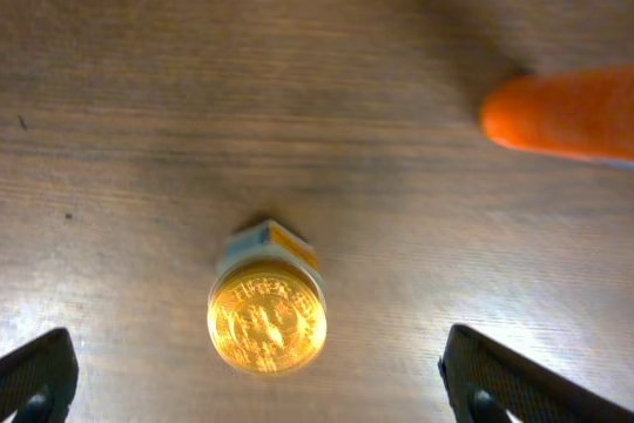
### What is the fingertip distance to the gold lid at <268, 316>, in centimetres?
About 2.6 cm

